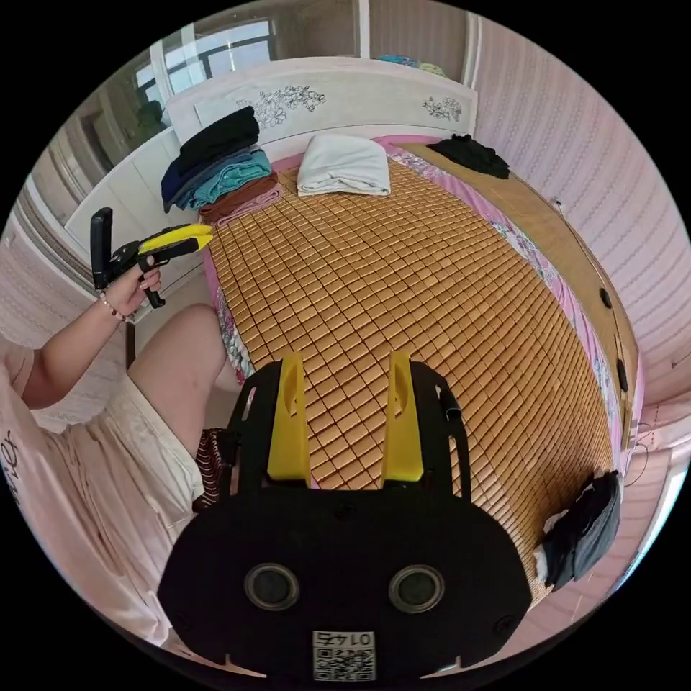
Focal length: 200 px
Comparing how far the bamboo mat seen at (403,288) and pixel (424,455) are from the camera, the farther is the bamboo mat seen at (403,288).
Pixel (447,314) is at a depth of 373 mm.
From the viewpoint of this photo, pixel (211,488) is 276 mm away.
The camera sees pixel (453,286) at a depth of 395 mm.
Relative to the camera, pixel (493,463) sits at a depth of 278 mm.
